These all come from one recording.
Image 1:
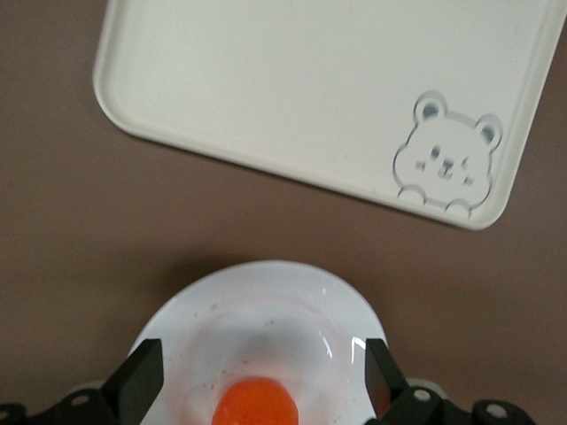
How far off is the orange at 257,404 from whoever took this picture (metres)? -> around 0.281 m
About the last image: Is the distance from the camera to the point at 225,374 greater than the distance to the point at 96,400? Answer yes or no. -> yes
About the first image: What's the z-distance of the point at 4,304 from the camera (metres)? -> around 0.253 m
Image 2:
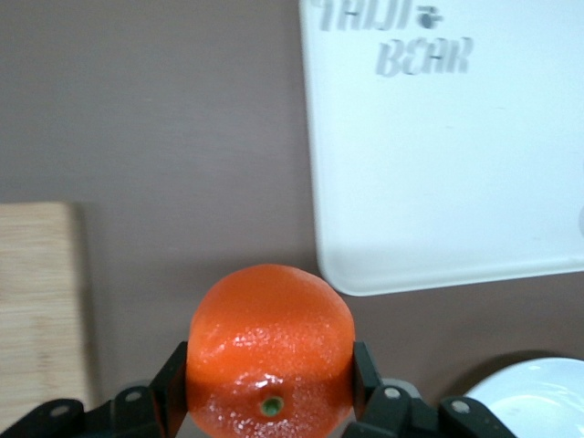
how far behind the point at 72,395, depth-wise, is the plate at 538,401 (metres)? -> around 0.059 m
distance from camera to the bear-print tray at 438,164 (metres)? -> around 0.299 m
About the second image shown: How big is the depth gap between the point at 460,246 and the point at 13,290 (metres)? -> around 0.050 m
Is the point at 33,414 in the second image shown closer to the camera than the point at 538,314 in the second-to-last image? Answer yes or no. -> yes
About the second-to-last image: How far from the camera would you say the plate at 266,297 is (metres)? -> around 0.294 m
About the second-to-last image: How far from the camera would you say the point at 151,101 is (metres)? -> around 0.255 m
